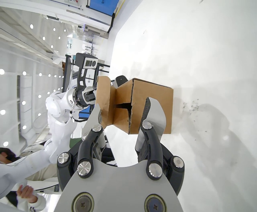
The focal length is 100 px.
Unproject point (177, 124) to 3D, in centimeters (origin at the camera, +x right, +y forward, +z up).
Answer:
(9.0, 15.2, -3.3)

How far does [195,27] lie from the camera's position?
5.31 inches

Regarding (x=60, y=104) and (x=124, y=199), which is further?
(x=60, y=104)

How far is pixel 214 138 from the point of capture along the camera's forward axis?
0.338 feet

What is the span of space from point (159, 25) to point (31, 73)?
5449 mm

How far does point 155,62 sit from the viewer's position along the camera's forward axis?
222 mm

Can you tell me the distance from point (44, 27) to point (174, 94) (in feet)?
19.107

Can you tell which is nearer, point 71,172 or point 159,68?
point 71,172

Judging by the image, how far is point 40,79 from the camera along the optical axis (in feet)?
14.324

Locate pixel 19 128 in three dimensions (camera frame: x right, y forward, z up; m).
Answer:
(-4.133, 3.839, -0.949)

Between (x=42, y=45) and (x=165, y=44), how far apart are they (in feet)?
18.732

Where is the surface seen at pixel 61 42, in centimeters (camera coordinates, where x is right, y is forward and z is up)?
(-286.0, 454.9, 300.0)

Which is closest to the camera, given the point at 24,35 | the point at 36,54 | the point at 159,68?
the point at 159,68

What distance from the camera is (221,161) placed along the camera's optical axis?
0.307ft

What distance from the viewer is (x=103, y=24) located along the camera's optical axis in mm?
3514

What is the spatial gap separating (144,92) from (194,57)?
0.092 metres

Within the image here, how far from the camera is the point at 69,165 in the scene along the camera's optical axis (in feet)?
0.217

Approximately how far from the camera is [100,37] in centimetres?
420.3

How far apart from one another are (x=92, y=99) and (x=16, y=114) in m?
5.187

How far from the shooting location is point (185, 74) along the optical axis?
14.8cm

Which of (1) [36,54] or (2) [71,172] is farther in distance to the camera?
(1) [36,54]

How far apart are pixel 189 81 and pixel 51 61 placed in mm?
6159

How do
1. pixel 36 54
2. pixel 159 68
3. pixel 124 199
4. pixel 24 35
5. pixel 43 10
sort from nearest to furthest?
pixel 124 199 → pixel 159 68 → pixel 43 10 → pixel 24 35 → pixel 36 54
